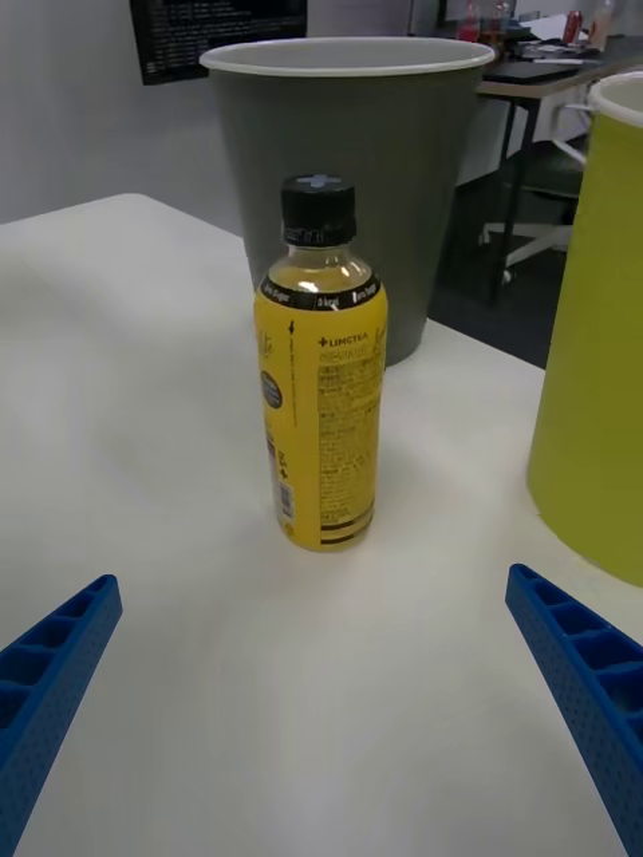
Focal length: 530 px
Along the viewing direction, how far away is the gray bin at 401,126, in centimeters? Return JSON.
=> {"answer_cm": 32.5}
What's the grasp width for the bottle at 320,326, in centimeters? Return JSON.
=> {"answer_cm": 5.8}
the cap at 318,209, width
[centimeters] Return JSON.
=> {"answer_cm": 2.9}
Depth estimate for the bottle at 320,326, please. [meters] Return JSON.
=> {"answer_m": 0.222}
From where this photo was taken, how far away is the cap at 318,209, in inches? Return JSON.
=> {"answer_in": 8.1}
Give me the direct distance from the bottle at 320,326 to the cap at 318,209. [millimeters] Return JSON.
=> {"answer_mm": 46}
